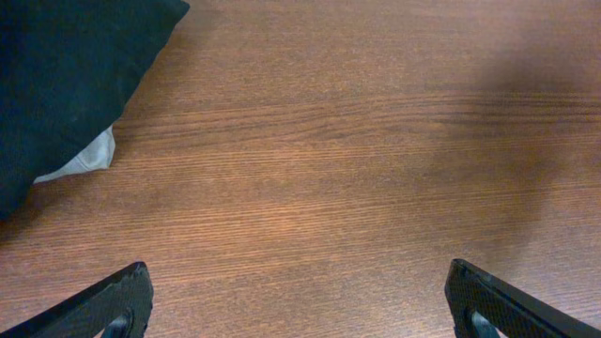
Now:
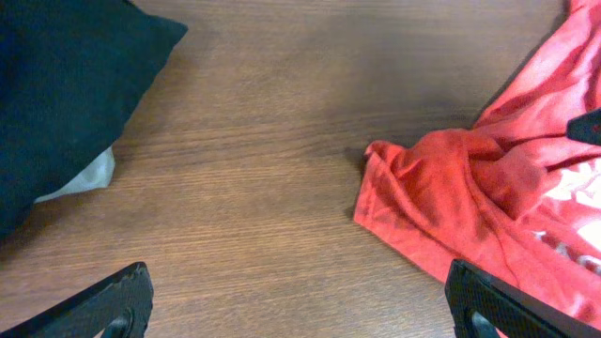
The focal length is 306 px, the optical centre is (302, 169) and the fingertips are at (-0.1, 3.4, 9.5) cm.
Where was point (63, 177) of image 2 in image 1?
[62, 157]
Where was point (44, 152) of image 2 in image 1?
[41, 130]
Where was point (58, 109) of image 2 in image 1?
[56, 85]
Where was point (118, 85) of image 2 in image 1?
[119, 63]
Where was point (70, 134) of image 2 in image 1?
[69, 112]
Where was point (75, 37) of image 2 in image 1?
[74, 10]
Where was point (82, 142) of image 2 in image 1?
[81, 121]
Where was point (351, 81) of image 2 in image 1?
[358, 63]
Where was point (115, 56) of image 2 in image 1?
[115, 32]
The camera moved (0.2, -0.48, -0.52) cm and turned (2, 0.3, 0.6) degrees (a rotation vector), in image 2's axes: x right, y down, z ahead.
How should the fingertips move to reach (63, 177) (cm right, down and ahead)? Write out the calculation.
Match in image 1: (62, 157)
Lens distortion: small
Without the rotation = (62, 157) rotated by (-2, -0.3, -0.6) degrees = (59, 170)
Parallax in y = 170 − 177 = -7 px, too small to triangulate
Depth by eye ≈ 19.1 cm
Right of the camera ≈ -15.1 cm
Down from the camera ≈ 0.5 cm
Offset = (right, down, depth) − fingertips = (-15.1, 0.5, 19.1) − (-0.1, 3.4, 9.5) = (-15.0, -2.9, 9.6) cm
Between the fingers? no
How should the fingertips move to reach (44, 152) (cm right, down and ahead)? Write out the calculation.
Match in image 1: (41, 130)
Lens distortion: small
Without the rotation = (41, 130) rotated by (-2, -0.3, -0.6) degrees = (39, 143)
Parallax in y = 143 − 152 = -9 px, too small to triangulate
Depth by eye ≈ 17.8 cm
Right of the camera ≈ -15.2 cm
Down from the camera ≈ -1.0 cm
Offset = (right, down, depth) − fingertips = (-15.2, -1.0, 17.8) − (-0.1, 3.4, 9.5) = (-15.1, -4.4, 8.3) cm
Between the fingers? no
